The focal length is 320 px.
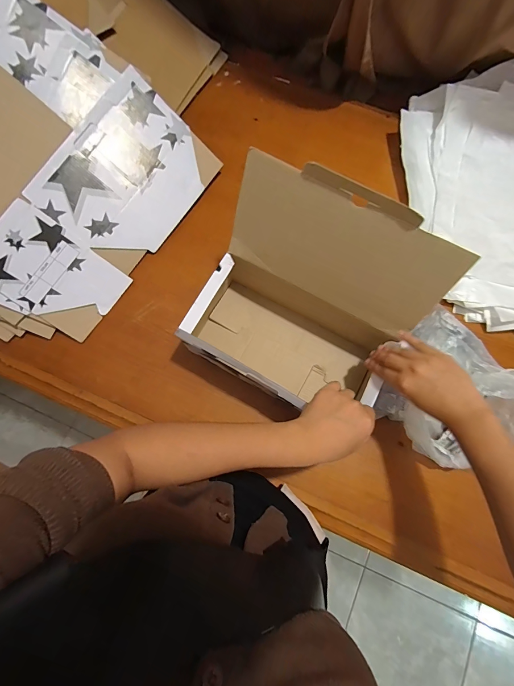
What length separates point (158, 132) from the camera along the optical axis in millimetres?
547

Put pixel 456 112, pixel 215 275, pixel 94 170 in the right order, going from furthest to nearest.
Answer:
pixel 456 112
pixel 94 170
pixel 215 275

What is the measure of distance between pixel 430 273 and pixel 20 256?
595 mm

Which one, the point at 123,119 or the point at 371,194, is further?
the point at 123,119

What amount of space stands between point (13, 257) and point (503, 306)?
31.02 inches

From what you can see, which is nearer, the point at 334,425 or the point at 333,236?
the point at 334,425

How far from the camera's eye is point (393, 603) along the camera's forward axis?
1078 mm

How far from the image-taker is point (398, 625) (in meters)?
1.05

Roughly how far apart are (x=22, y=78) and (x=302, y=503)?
29.83 inches

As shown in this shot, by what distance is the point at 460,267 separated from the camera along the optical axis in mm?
351

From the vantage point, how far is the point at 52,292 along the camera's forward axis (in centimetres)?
52.9

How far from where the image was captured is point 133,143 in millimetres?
536

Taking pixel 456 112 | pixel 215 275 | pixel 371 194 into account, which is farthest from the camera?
pixel 456 112

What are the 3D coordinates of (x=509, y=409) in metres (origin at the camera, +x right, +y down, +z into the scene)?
(0.356, 0.094, 0.449)

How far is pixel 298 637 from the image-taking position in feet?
0.64

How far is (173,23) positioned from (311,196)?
0.57 m

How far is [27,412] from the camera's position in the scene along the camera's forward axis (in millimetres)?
1255

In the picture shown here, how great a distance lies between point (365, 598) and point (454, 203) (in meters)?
1.26

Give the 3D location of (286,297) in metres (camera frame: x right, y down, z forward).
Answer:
(0.052, -0.080, 0.561)

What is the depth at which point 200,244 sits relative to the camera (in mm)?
582

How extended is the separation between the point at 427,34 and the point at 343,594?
1454mm

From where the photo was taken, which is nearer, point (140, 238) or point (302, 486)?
point (302, 486)

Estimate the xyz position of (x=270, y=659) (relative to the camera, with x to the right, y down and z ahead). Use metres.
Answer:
(0.008, 0.178, 0.179)
